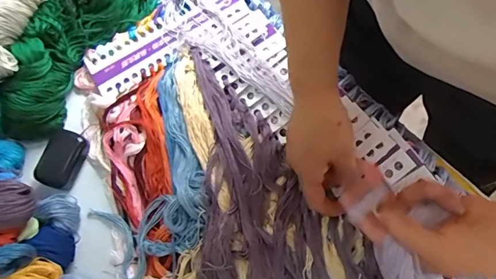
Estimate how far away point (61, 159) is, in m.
0.518
